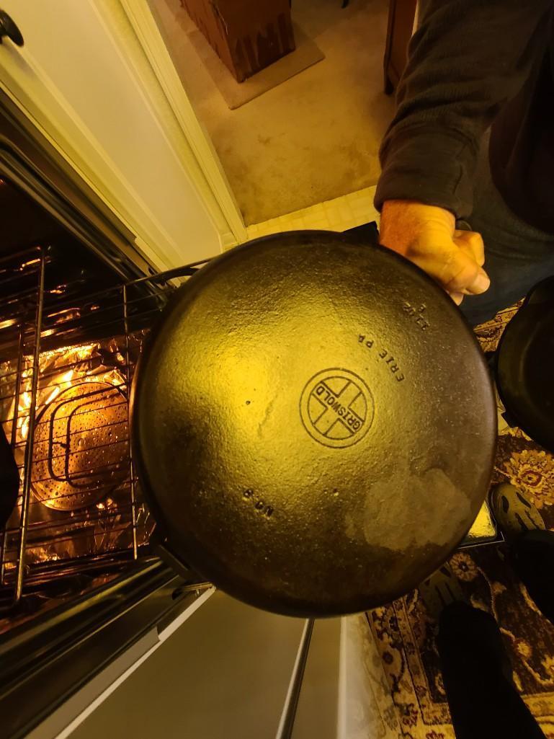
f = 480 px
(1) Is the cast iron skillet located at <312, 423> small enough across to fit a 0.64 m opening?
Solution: Yep.
